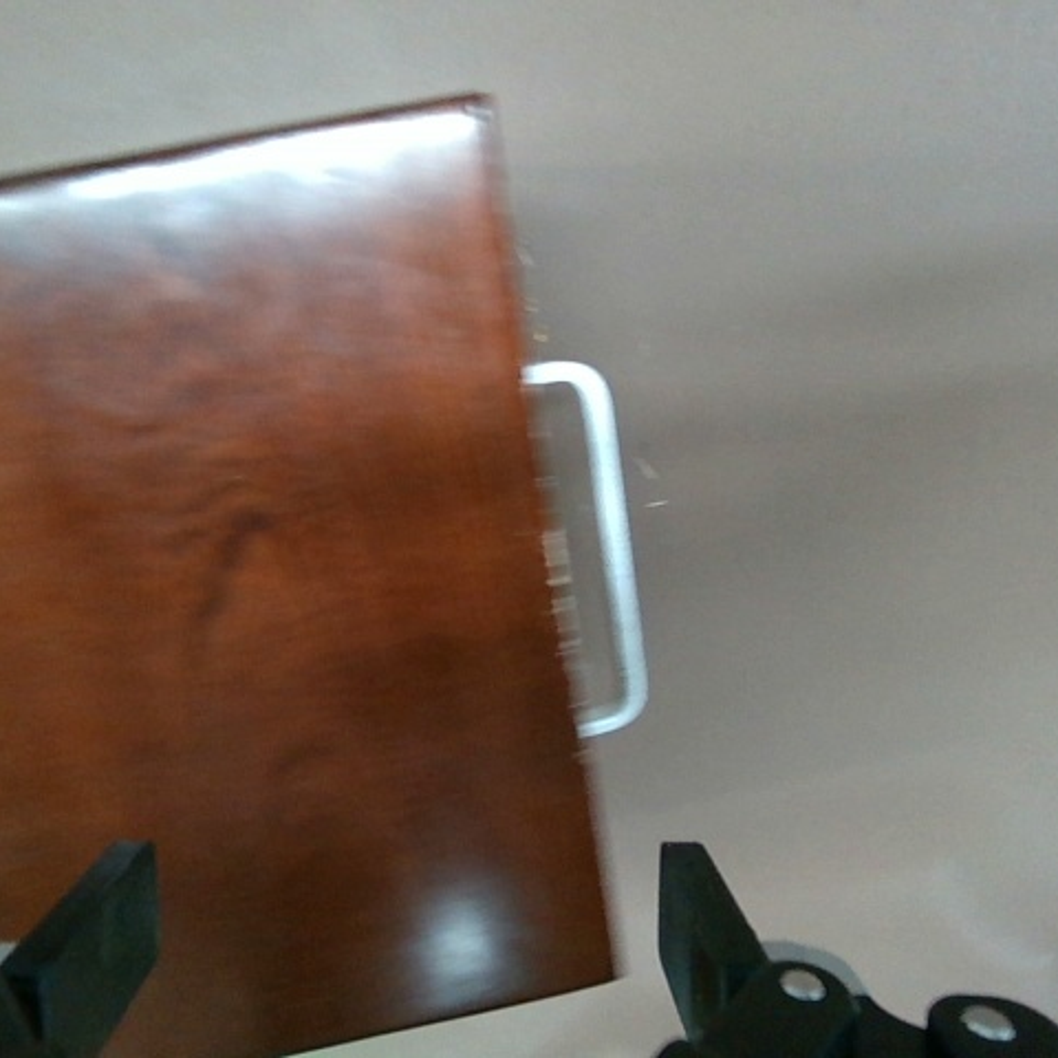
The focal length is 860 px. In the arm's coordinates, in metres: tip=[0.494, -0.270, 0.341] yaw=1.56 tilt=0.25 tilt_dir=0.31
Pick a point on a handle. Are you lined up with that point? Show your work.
Handle: at (556, 373)
Where the gripper would land: (400, 590)
Error right in the image ≈ 0.094 m
Error up in the image ≈ 0.044 m
Image right, in the arm's axes = (cos(yaw), sin(yaw)) = (cos(1.56), sin(1.56)) = (0.011, 1.000)
Image up, in the arm's axes = (-sin(yaw), cos(yaw)) = (-1.000, 0.011)
Move = error right · image right + error up · image up = 0.094 · (0.011, 1.000) + 0.044 · (-1.000, 0.011) = (-0.043, 0.094) m
Target = tip + move = (0.494, -0.270) + (-0.043, 0.094) = (0.451, -0.176) m
Length of the move = √((-0.043)² + 0.094²) = 0.103 m
Lined up (within 0.02 m)? 0.103 ≥ 0.02, so no
